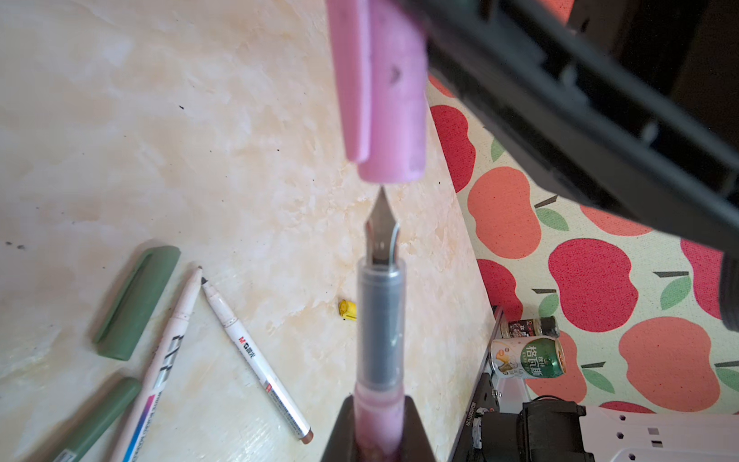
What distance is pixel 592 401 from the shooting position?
2.112 feet

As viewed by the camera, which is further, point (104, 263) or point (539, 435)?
point (539, 435)

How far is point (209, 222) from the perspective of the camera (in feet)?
0.68

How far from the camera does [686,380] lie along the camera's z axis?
550mm

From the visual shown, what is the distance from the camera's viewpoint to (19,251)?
137 mm

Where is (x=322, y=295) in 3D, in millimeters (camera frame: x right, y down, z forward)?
(-42, 54, 270)

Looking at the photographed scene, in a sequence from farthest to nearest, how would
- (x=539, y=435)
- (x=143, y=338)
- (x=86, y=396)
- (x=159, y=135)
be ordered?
(x=539, y=435) > (x=159, y=135) > (x=143, y=338) > (x=86, y=396)

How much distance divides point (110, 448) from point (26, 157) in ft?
0.44

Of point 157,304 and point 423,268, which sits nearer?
point 157,304

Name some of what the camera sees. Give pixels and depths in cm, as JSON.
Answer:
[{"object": "table", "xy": [136, 111], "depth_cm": 18.8}]

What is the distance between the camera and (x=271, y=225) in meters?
0.24

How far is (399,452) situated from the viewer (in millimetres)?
73

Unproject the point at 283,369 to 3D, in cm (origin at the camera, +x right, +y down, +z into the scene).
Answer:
(-6.4, 9.6, 22.5)

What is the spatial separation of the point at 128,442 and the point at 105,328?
51mm

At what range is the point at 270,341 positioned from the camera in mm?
222

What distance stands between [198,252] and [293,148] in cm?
12.7

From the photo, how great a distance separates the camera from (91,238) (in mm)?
157

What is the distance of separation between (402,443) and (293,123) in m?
0.27
